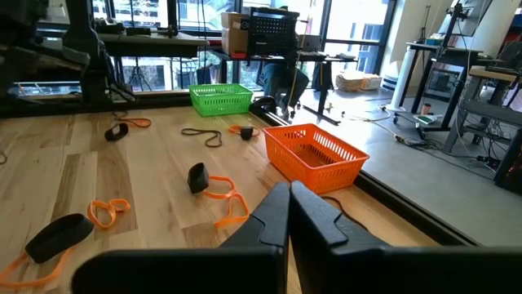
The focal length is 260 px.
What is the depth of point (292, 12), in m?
2.295
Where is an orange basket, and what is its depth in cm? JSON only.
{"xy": [316, 159], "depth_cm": 48.6}
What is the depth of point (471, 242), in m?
0.301
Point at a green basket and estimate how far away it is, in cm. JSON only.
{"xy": [218, 99], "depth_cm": 65.2}
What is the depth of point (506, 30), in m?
2.481
